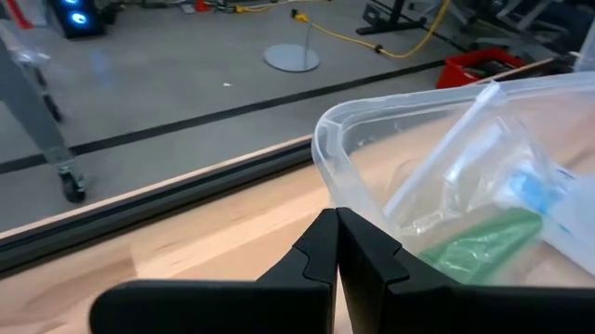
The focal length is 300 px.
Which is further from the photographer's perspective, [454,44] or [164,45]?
[454,44]

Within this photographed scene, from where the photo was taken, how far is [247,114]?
1.714 metres

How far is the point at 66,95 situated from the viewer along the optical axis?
167.1cm

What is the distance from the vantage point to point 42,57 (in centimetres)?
116.9

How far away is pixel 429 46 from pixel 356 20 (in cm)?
71.2

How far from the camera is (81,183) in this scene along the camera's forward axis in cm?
118.5

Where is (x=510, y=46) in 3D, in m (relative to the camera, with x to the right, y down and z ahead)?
(1.625, -0.952, 2.300)

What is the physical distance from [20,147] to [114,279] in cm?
161.8

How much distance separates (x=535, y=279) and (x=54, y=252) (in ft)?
1.285

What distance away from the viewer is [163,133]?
154.4cm

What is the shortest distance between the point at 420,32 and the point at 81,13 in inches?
107.22

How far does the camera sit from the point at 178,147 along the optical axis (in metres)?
1.486

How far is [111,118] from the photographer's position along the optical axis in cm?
158.0

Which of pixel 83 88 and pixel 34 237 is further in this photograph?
pixel 83 88

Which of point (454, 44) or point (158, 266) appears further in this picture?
point (454, 44)

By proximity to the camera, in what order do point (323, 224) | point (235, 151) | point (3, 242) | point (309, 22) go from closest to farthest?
point (323, 224) < point (3, 242) < point (235, 151) < point (309, 22)

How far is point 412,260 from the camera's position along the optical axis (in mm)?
66

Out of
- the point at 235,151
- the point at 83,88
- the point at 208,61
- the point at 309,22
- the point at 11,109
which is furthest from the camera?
the point at 309,22

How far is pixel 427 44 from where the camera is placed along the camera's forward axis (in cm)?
261.2

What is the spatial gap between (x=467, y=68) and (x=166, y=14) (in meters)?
2.396

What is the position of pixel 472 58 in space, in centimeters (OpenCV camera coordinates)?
(120.5, -77.7, 208.6)

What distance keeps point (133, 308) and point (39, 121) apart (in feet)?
4.115

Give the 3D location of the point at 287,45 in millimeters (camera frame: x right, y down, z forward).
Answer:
(-97, -946, 2289)
